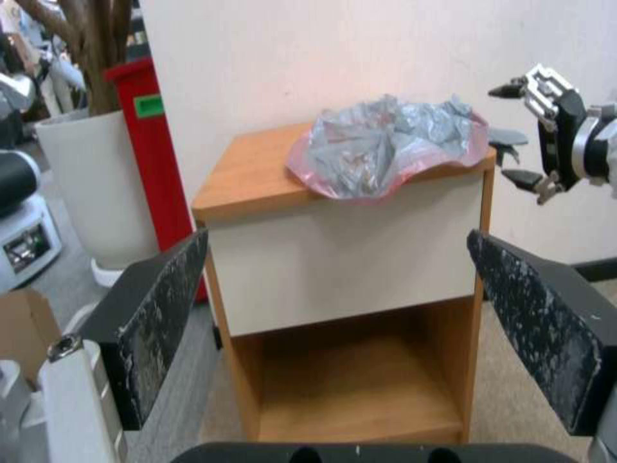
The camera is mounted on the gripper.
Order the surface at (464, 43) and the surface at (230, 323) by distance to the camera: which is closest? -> Closer: the surface at (230, 323)
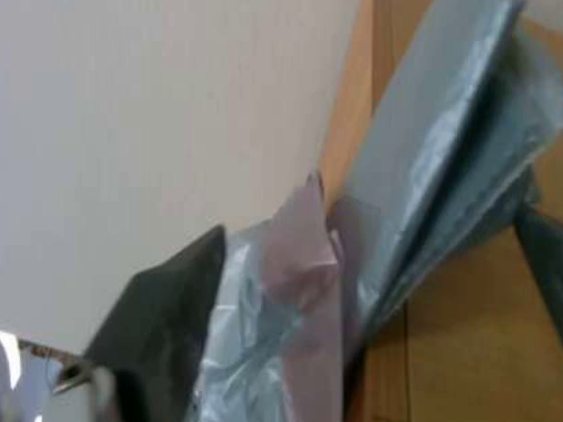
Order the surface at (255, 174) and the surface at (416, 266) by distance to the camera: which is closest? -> Closer: the surface at (416, 266)
